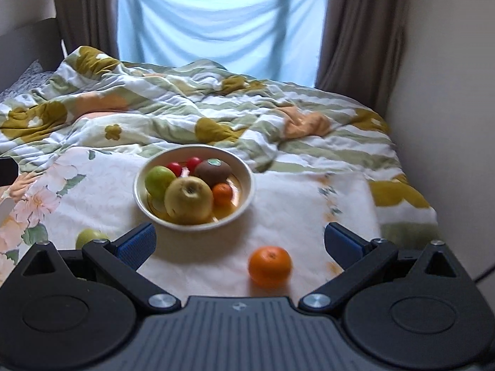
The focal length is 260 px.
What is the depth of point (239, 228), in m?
0.382
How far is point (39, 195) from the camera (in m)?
0.383
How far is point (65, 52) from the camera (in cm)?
137.3
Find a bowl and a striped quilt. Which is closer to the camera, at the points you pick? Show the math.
Bowl: pixel (180, 154), depth ≈ 47.5 cm
Striped quilt: pixel (106, 103), depth ≈ 92.8 cm
Compare the depths: 47.5 < 92.8
Answer: bowl
